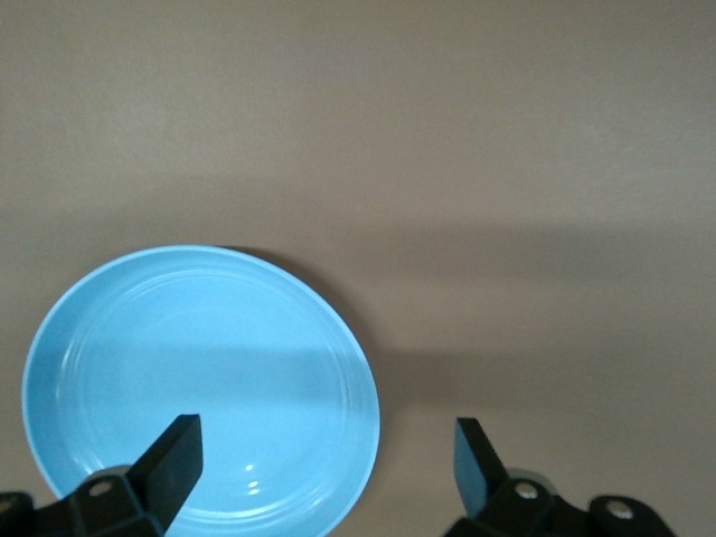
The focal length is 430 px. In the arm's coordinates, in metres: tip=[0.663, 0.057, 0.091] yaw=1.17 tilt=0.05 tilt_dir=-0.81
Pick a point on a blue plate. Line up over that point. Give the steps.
Blue plate: at (172, 330)
Where the gripper would land: (342, 355)
Gap right in the image: about -0.098 m
Gap up in the image: about 0.013 m
Image right, in the arm's axes = (cos(yaw), sin(yaw)) = (cos(1.17), sin(1.17)) = (0.390, 0.921)
Image up, in the arm's axes = (-sin(yaw), cos(yaw)) = (-0.921, 0.390)
Move = gap right * image right + gap up * image up = -0.098 * (0.390, 0.921) + 0.013 * (-0.921, 0.390) = (-0.050, -0.085) m
New position = tip + move = (0.663, 0.057) + (-0.050, -0.085) = (0.613, -0.028) m
Length of the move = sqrt((-0.050)^2 + (-0.085)^2) = 0.099 m
Lined up to begin with (within 0.02 m)? 0.099 >= 0.02, so no
